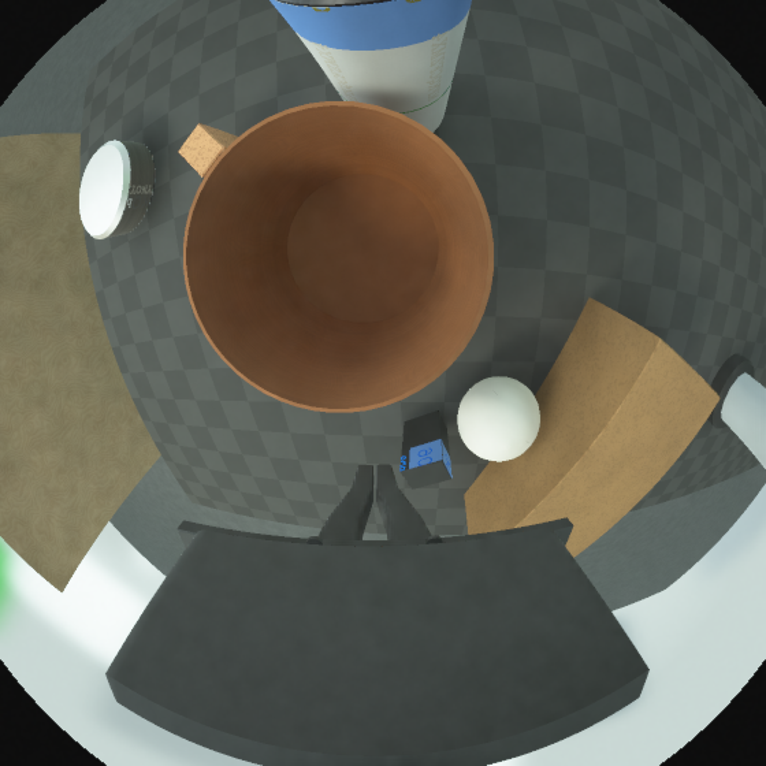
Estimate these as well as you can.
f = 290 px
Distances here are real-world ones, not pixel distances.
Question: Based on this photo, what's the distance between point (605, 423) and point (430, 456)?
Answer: 108 mm

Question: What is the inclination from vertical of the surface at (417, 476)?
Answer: 89 degrees

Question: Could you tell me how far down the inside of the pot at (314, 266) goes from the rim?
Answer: 82 mm

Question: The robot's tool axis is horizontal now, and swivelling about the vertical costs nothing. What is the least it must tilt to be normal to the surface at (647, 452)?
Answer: 90 degrees

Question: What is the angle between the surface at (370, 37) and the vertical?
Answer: 0 degrees

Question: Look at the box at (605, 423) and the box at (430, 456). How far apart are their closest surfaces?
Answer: 52 mm

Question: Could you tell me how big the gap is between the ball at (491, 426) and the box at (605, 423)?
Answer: 5 mm

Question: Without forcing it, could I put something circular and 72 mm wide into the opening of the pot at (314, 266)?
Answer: yes

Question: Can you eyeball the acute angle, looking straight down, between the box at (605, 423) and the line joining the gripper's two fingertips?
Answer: 73 degrees

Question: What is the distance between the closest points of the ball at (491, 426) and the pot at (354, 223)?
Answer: 54 mm

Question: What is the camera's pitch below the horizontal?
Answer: 60 degrees

